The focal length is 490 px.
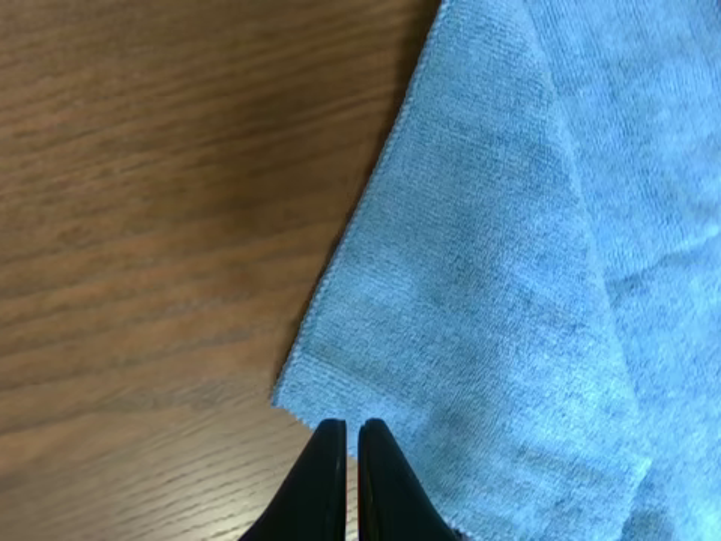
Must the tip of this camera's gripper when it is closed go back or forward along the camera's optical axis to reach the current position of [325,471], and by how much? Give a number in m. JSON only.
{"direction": "back", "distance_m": 0.024}

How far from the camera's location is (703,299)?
0.207 meters

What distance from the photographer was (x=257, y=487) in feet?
0.603

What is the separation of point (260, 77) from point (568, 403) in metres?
0.175

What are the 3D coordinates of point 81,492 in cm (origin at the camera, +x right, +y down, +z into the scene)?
(-10.3, 8.2, 17.6)

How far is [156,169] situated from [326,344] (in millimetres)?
92

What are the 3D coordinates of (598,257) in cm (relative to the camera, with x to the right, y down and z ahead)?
(9.6, -0.5, 19.8)

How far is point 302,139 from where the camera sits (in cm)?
18.9

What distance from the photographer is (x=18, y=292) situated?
0.576 ft

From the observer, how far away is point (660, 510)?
201mm

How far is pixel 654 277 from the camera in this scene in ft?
0.669

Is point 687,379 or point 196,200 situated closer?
point 196,200

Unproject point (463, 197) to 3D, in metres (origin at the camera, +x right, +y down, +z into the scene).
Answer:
(0.039, -0.028, 0.188)

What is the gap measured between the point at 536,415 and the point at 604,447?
3.3 centimetres

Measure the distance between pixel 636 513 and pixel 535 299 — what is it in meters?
0.100

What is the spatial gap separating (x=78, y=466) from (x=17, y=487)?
0.075 feet

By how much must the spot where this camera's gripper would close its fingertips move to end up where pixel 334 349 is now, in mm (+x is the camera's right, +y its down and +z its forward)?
(-7, -4, 91)

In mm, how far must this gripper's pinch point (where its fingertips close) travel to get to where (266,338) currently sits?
97

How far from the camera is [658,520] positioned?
20.1cm

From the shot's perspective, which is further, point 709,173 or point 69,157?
point 709,173

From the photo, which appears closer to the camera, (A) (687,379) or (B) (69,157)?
(B) (69,157)

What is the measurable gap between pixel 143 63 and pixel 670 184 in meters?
0.218

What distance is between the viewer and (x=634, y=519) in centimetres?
20.0

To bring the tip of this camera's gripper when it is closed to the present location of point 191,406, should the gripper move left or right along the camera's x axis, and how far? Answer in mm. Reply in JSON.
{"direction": "left", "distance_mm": 61}

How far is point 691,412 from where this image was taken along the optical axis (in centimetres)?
20.5
